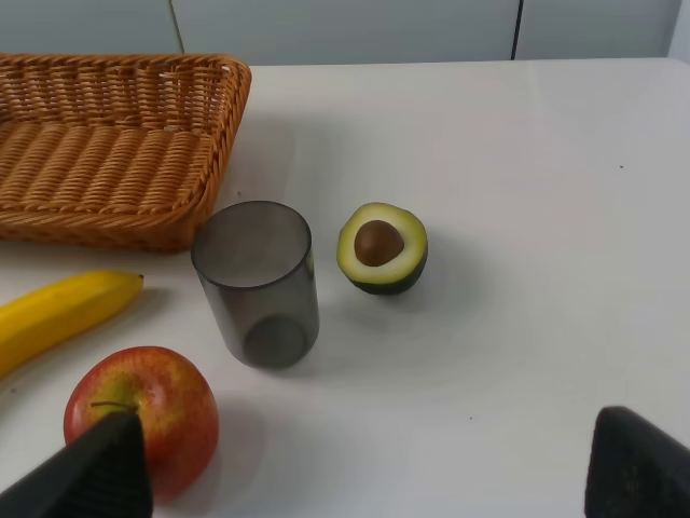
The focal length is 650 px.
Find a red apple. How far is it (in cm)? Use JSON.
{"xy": [152, 382], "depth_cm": 34.3}
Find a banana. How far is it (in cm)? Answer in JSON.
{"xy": [66, 308], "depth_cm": 43.5}
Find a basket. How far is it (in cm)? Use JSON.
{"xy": [115, 142], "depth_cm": 59.4}
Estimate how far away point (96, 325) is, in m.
0.458
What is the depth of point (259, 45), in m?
0.791
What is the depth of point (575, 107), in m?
0.596
